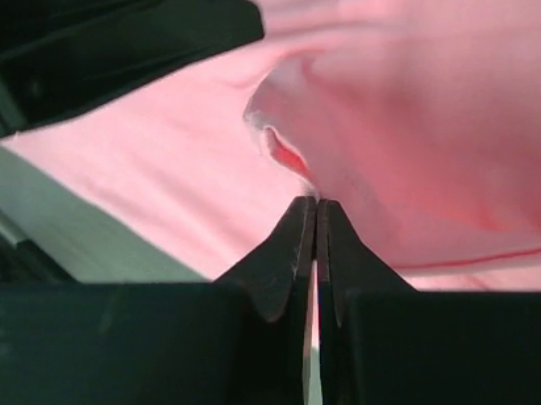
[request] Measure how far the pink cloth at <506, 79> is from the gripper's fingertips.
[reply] About 8.1 centimetres straight-line.
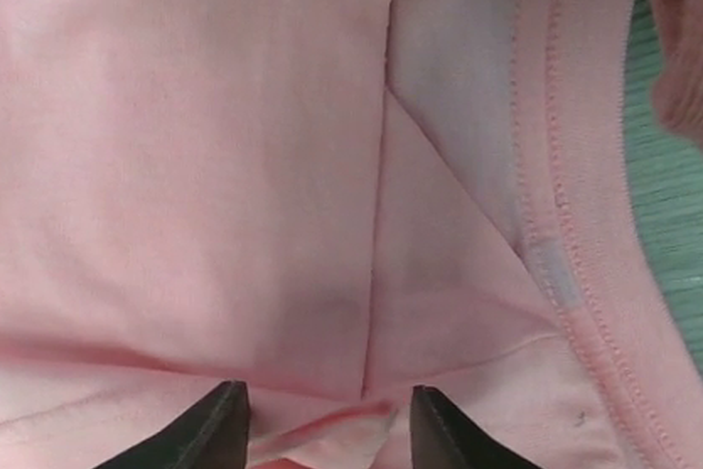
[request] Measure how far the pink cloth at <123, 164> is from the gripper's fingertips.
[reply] About 7.5 centimetres straight-line.
